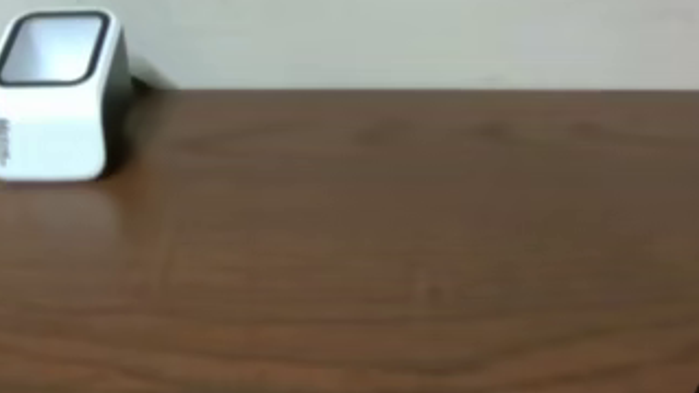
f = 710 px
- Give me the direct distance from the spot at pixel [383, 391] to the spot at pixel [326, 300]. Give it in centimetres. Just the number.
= 6.8
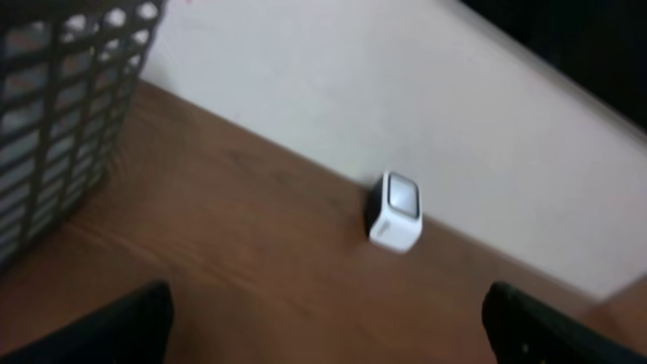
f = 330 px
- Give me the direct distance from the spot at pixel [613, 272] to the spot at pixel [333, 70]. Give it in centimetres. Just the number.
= 91.9
